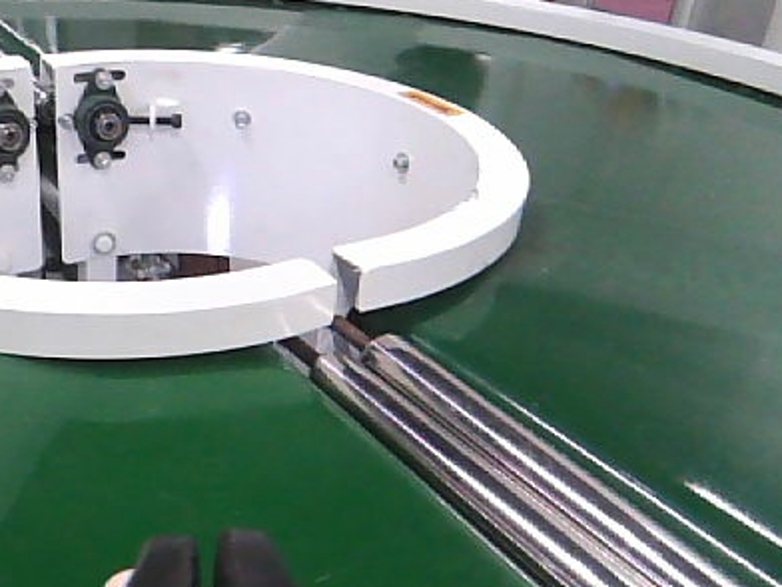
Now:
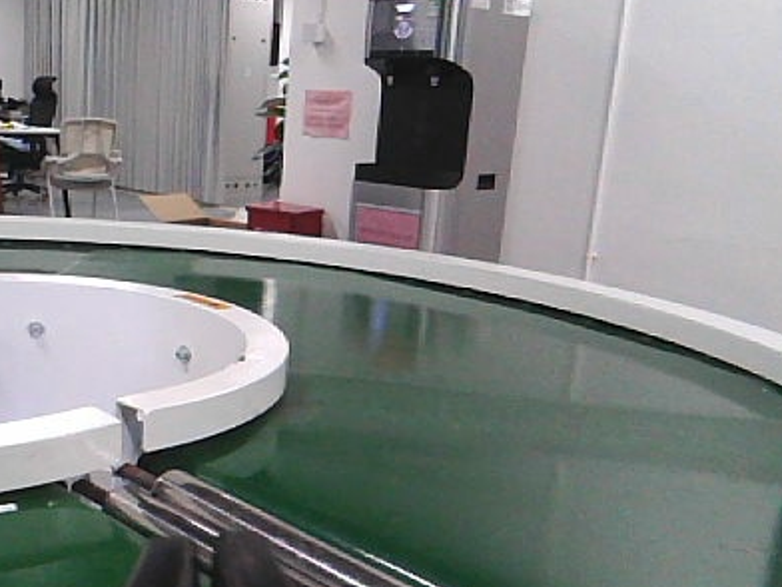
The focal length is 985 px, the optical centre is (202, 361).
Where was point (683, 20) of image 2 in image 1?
out of view
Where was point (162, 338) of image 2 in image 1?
[380, 142]
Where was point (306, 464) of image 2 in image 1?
[537, 334]
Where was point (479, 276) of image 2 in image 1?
[755, 69]
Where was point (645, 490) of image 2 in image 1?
out of view
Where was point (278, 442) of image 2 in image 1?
[506, 300]
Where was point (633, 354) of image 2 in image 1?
out of view
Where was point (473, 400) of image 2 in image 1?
[742, 255]
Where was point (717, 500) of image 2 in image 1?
out of view
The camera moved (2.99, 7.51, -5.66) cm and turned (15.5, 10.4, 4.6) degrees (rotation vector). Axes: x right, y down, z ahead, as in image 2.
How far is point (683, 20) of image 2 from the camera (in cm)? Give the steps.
Same point in image 1: out of view, so can't triangulate
Estimated depth ≈ 328.6 cm
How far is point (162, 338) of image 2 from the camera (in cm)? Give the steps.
Same point in image 1: (380, 142)
Lens distortion: small
Corrected for the turn = (380, 142) rotated by (-15.5, -10.4, -4.6) degrees = (190, 408)
Parallax in y = 408 − 338 = 70 px
Pixels from centre = 408 − 361 = 47 px
Depth = (focal length × move down − pixels from centre × move ahead) / parallax = (985 × 7.51 − 47 × (-5.66)) / 70 = (7397.35 − (-266.02)) / 70 = 7663.37 / 70 = 109.5 cm
